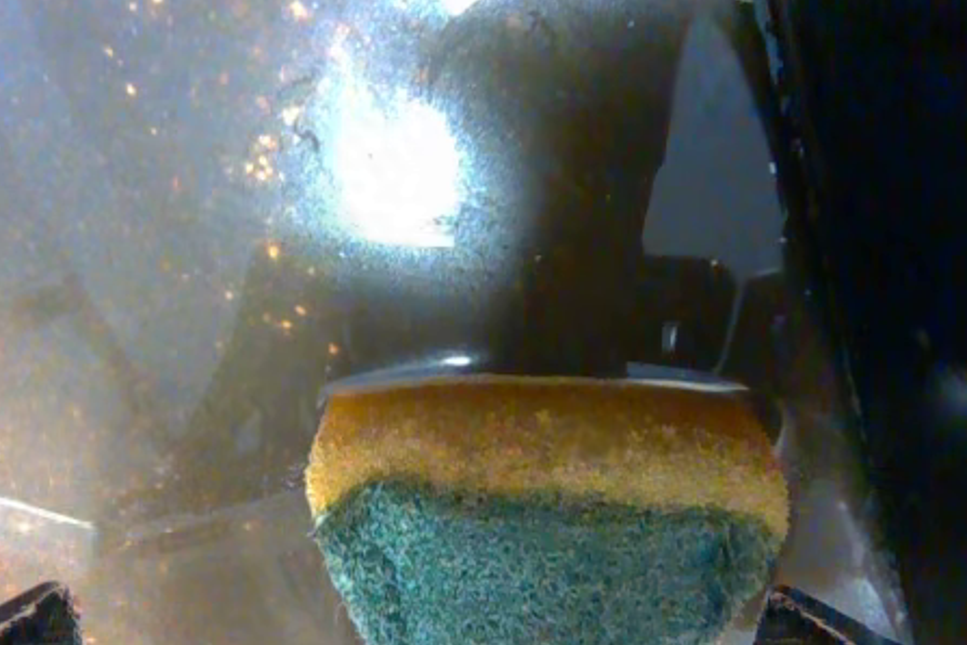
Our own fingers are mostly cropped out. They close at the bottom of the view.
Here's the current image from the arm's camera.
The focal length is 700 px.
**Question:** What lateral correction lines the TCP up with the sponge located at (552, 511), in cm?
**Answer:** right: 1.5 centimeters

